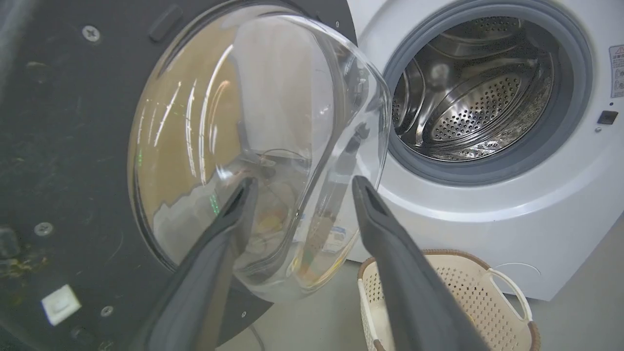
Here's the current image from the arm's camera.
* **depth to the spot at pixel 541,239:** 19.0 inches
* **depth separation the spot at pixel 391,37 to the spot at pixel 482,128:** 12.9 inches
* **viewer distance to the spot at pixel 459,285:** 22.2 inches
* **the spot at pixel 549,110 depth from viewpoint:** 16.3 inches
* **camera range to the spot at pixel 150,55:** 5.9 inches
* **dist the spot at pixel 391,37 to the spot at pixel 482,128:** 20.8 inches
